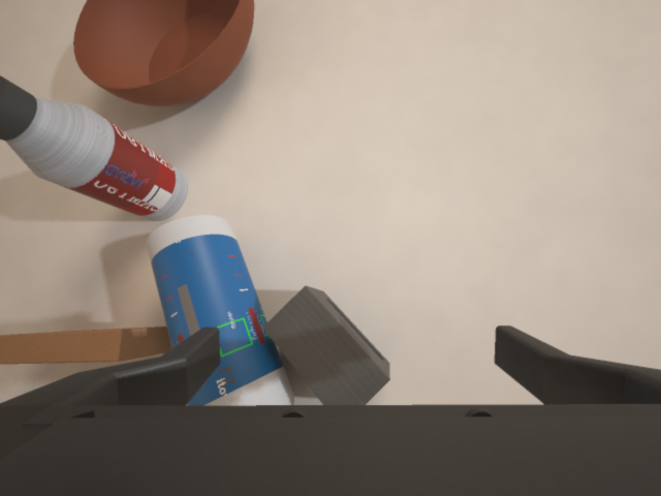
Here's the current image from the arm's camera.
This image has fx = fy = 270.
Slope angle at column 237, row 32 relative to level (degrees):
81°
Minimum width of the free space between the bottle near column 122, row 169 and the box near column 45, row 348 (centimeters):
9.1 centimetres
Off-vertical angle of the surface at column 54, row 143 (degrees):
31°
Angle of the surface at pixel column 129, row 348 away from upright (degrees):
0°
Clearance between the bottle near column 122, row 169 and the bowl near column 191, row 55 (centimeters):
3.7 centimetres
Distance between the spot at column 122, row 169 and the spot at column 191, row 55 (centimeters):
16.7 centimetres
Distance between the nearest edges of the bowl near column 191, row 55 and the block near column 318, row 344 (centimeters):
18.9 centimetres
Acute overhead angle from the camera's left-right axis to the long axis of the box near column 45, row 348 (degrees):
3°
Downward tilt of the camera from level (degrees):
72°
